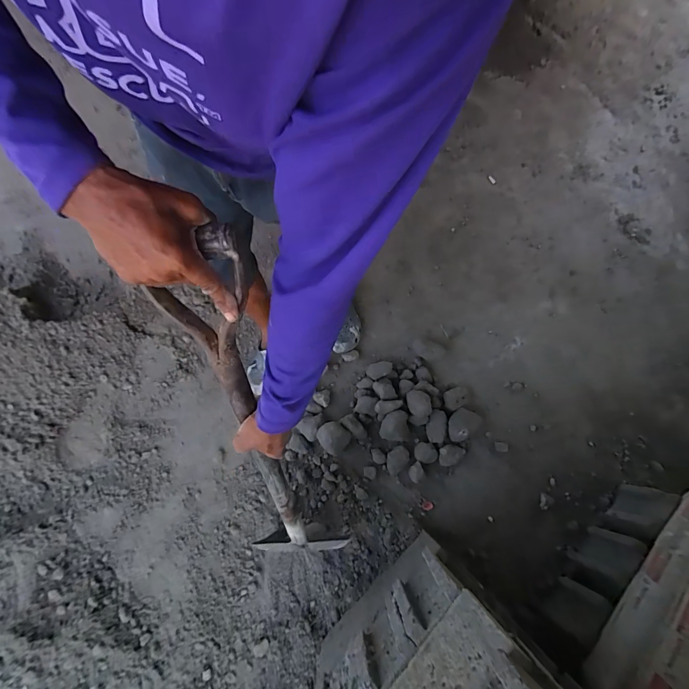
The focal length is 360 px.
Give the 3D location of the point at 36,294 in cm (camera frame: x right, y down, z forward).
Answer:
(-99.0, -16.1, 114.1)

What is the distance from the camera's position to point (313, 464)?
42.95 inches

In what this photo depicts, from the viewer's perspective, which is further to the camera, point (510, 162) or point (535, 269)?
point (510, 162)

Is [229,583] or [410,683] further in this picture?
[229,583]

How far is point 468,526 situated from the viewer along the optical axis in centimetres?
109.2

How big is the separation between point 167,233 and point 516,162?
5.152 feet

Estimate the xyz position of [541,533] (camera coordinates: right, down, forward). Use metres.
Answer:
(0.596, 0.574, 1.077)

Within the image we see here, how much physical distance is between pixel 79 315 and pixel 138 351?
0.203 metres

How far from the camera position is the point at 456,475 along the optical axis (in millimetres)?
1135

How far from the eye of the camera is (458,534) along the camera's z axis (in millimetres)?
1090

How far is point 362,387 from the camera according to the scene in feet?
3.735

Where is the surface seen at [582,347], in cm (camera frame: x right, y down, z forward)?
(81.6, 1.1, 121.9)

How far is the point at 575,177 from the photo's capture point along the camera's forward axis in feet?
4.684

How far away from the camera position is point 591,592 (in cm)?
93.7

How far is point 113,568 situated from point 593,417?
5.147ft

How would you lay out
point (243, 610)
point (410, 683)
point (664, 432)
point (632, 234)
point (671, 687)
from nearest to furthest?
point (410, 683) → point (671, 687) → point (243, 610) → point (664, 432) → point (632, 234)

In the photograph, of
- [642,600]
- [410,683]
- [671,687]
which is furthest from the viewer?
[642,600]

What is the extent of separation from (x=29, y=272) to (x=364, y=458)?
4.235 feet

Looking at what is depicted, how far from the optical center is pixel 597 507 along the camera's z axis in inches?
44.37

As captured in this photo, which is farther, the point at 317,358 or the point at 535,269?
the point at 535,269

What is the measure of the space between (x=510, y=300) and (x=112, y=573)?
151.0 centimetres

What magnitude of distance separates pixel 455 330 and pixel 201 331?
3.222ft

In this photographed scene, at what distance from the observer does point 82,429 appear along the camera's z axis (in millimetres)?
1100
